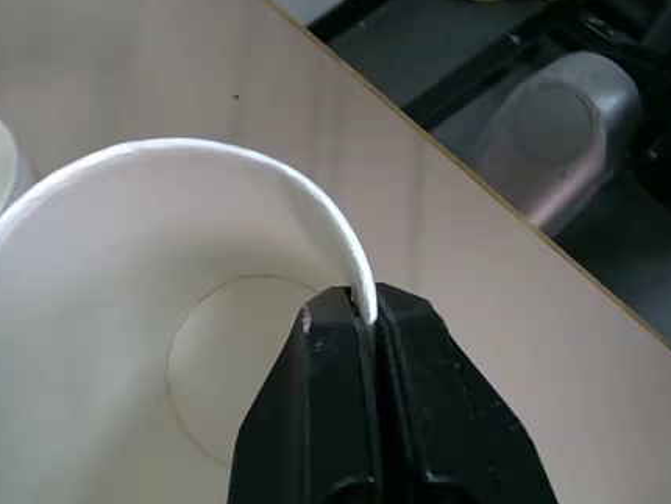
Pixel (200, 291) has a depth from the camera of 152 millimetres.
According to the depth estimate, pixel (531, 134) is 446 millimetres from the camera.
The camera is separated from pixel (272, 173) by 87 millimetres.
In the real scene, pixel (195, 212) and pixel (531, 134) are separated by 378 millimetres, point to point.
